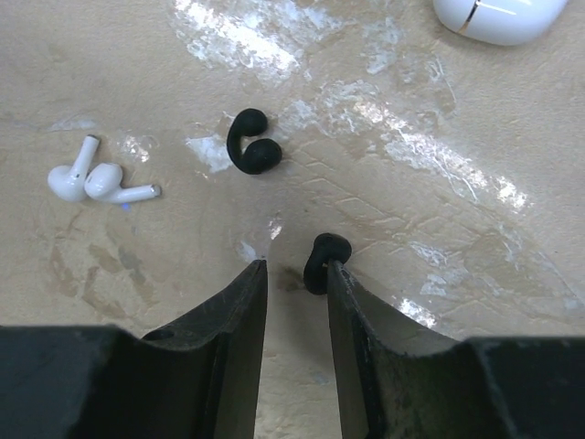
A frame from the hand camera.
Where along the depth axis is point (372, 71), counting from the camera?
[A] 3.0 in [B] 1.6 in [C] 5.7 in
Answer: [C]
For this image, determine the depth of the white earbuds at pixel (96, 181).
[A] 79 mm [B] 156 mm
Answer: [B]
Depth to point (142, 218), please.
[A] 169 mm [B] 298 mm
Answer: [A]
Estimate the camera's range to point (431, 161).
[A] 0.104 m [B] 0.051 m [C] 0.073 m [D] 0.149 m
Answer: [D]
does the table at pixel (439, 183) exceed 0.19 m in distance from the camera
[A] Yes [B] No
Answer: [B]
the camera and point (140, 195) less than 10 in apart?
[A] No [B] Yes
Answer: [B]
